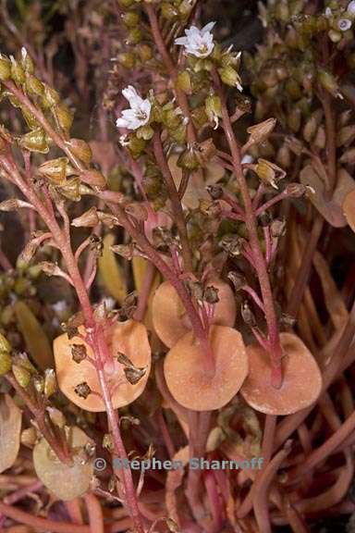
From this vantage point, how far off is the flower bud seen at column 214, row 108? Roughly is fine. 15 centimeters
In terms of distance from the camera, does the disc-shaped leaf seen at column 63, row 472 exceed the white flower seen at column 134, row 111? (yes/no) yes
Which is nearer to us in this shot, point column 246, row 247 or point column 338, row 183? point column 246, row 247
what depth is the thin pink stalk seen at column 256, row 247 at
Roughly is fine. 16 centimeters
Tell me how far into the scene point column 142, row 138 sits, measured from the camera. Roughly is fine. 15 centimeters
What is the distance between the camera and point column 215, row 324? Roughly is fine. 18 centimeters
